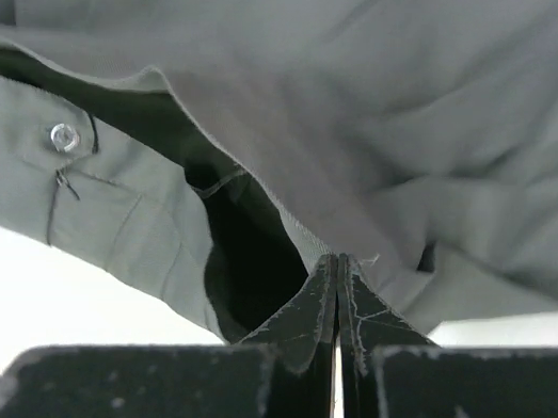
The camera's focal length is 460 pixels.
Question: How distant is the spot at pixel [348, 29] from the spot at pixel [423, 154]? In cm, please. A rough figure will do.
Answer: 10

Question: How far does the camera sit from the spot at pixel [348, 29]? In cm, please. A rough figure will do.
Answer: 30

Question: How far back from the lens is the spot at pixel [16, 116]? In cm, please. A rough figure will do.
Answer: 26

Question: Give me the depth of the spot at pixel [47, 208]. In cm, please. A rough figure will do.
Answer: 28

